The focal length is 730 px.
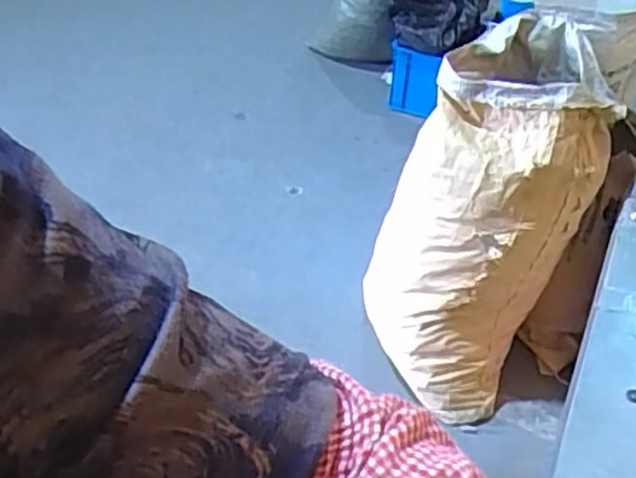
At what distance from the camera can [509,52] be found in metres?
1.40

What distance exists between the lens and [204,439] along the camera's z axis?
266 millimetres

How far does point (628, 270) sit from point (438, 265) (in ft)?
2.53

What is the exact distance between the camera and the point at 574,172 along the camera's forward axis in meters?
1.18

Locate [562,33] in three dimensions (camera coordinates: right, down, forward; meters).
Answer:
(0.469, -0.393, 1.385)

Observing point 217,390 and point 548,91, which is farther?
point 548,91

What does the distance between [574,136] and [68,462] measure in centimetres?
105.4

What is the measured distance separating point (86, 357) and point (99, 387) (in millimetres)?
12

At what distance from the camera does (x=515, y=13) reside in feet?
4.51

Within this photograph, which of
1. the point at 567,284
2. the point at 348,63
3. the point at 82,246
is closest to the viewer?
the point at 82,246

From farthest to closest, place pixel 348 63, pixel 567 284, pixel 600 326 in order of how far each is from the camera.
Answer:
pixel 348 63 → pixel 567 284 → pixel 600 326

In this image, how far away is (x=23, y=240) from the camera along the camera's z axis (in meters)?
0.23

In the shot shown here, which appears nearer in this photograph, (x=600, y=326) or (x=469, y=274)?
(x=600, y=326)

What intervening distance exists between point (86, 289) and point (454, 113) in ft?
3.46

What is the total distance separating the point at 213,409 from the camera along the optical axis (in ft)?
0.88

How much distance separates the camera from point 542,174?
1185 mm

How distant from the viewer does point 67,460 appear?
246 mm

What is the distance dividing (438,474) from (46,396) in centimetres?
15.5

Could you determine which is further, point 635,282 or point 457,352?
point 457,352

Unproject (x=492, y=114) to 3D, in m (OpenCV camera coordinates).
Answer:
(0.286, -0.204, 1.186)

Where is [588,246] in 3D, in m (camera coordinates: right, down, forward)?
(0.556, 0.015, 1.479)

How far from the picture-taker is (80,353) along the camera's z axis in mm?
240

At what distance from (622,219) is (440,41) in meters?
1.60
